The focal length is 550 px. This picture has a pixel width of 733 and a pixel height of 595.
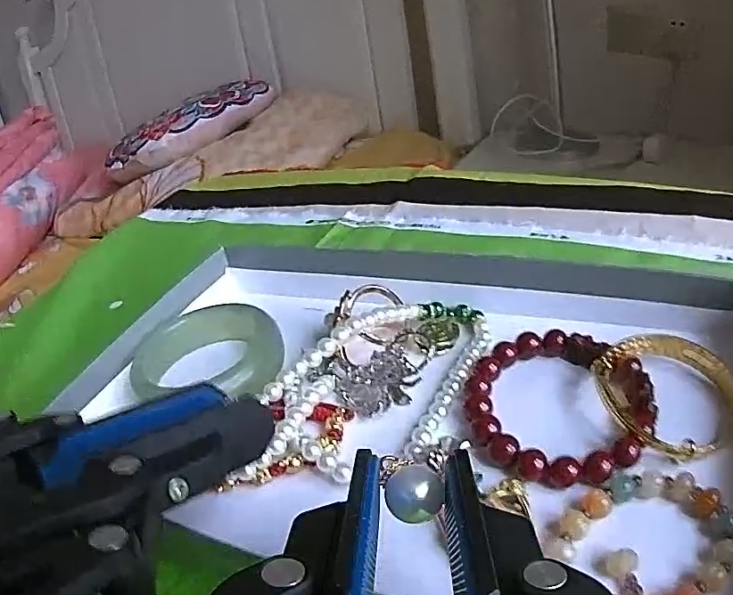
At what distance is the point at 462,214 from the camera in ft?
1.222

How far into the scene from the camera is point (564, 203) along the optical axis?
1.198 ft

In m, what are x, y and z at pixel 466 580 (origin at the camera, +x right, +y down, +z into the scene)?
(0.015, 0.045, 0.078)

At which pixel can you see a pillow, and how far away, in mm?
(189,121), 937 mm

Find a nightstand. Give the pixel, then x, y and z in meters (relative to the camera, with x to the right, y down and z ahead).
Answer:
[670, 157], at (0.497, -0.242, 0.791)

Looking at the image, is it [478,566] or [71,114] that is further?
[71,114]

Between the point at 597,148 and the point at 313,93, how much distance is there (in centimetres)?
58.2

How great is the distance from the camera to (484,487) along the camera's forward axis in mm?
179

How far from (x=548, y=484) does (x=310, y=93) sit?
1.062 m

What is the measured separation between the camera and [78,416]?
0.132 m

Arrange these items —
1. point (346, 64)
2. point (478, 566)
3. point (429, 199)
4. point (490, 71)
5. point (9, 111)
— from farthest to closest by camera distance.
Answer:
point (9, 111), point (346, 64), point (490, 71), point (429, 199), point (478, 566)

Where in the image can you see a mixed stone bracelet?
[713, 521]

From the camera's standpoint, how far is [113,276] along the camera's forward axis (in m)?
0.402

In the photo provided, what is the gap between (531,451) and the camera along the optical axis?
0.175 meters

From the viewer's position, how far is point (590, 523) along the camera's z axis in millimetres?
152

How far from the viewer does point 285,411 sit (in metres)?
0.210

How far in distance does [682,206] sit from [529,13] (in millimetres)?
719

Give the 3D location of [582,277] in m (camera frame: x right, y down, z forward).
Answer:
(0.099, -0.010, 0.239)

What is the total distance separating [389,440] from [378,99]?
1005 mm

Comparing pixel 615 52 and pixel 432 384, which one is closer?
pixel 432 384
